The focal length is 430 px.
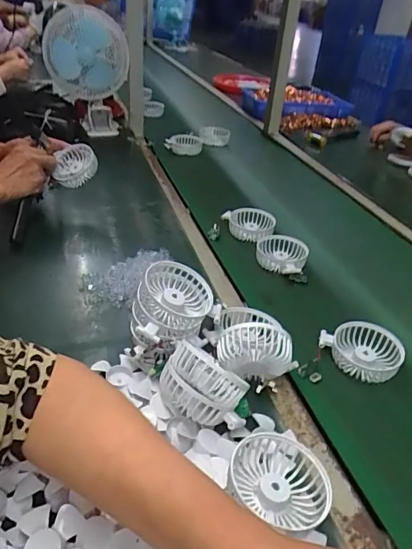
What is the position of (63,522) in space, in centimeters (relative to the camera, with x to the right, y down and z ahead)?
(-12.2, 21.2, 36.8)

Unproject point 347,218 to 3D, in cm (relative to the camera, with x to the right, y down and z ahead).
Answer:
(33.4, -13.2, 102.4)

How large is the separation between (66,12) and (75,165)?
0.569 metres

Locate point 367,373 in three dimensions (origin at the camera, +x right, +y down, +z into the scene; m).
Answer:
(0.205, 0.125, 0.551)

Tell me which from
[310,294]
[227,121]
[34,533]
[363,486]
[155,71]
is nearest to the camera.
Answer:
[34,533]

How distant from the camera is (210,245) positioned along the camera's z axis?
813mm

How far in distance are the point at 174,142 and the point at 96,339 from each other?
71.0 centimetres

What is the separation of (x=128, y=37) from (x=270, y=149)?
487 millimetres

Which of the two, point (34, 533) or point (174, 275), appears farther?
point (174, 275)

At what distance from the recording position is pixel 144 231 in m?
0.813

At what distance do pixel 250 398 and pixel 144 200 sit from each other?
53.6 cm

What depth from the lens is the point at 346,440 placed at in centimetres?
50.2

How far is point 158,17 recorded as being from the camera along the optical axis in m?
2.359

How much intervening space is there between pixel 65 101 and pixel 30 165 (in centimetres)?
55.3

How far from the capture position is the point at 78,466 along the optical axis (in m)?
0.295

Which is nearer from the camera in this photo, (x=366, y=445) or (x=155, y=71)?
(x=366, y=445)

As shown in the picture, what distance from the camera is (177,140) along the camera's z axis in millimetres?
1149

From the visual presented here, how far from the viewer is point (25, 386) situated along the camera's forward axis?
1.062 feet

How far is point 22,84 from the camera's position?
4.985 ft

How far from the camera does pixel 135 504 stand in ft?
0.884

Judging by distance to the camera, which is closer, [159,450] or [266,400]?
[159,450]

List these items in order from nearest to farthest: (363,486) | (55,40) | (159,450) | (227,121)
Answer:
(159,450) → (363,486) → (55,40) → (227,121)

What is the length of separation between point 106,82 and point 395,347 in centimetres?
95.5
